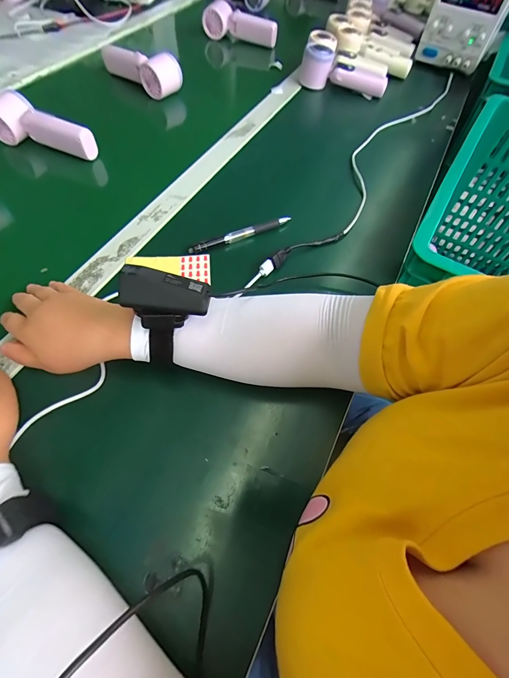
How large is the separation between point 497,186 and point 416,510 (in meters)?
0.703

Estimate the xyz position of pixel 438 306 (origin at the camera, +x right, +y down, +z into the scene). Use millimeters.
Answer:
(125, -22, 219)

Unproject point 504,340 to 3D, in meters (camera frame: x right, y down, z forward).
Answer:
(0.143, 0.001, 0.185)

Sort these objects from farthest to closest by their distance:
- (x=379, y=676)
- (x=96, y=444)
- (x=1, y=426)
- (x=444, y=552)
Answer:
(x=96, y=444)
(x=1, y=426)
(x=444, y=552)
(x=379, y=676)

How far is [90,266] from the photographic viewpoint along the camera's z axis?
38.2 centimetres

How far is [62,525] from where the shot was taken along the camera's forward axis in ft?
0.784

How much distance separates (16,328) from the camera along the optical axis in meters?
0.300

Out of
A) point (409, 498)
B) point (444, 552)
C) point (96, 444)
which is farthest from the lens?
point (96, 444)

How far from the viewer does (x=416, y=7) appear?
0.912 m

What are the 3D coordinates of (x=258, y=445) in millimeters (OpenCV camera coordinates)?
(4, 96, 291)

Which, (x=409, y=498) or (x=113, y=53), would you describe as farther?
(x=113, y=53)

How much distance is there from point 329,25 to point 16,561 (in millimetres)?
990

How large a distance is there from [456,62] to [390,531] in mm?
899

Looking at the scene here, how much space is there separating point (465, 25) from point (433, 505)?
0.854 meters

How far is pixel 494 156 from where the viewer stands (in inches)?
23.33

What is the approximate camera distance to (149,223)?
16.60 inches

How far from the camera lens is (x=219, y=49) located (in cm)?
78.6

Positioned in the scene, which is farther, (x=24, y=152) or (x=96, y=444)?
(x=24, y=152)

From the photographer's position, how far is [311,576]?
0.194 metres

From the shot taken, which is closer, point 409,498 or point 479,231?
point 409,498

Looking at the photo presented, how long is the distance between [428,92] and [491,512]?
883 mm

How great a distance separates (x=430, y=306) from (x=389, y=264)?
22.6cm

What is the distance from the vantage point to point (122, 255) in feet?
1.284
